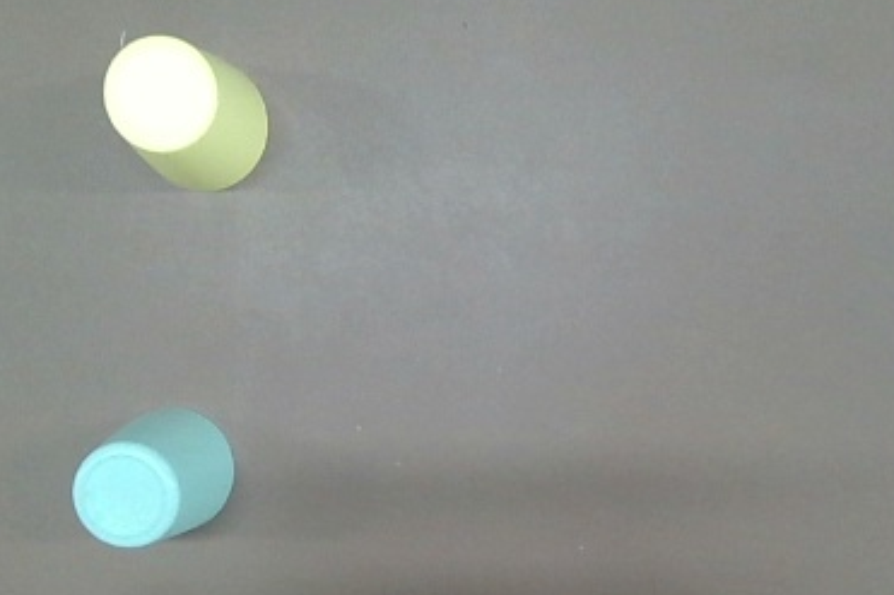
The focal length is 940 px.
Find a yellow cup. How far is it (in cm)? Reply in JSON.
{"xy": [181, 104], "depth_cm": 46.0}
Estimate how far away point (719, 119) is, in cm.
54.4
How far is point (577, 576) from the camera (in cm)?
57.7
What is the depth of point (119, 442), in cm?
48.3
